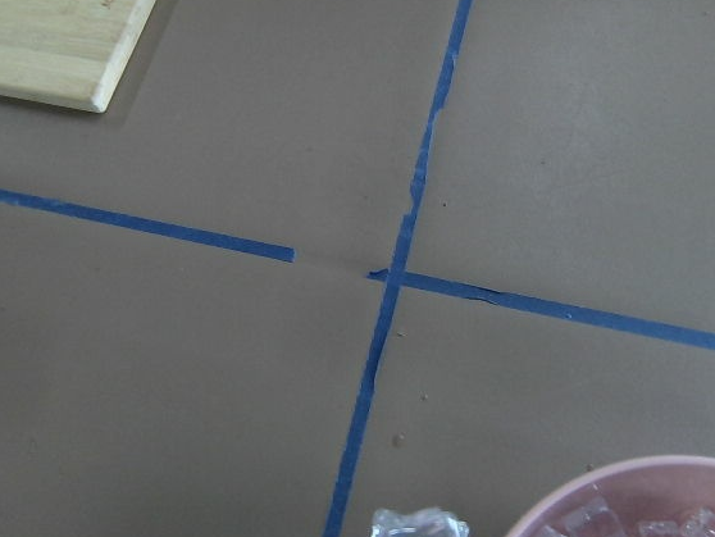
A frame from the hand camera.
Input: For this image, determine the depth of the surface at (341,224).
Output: 16 inches
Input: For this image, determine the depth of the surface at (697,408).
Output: 14 inches
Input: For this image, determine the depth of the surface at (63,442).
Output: 15 inches
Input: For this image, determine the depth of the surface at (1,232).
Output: 18 inches
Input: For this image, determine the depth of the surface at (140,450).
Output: 15 inches
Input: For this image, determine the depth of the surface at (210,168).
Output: 17 inches
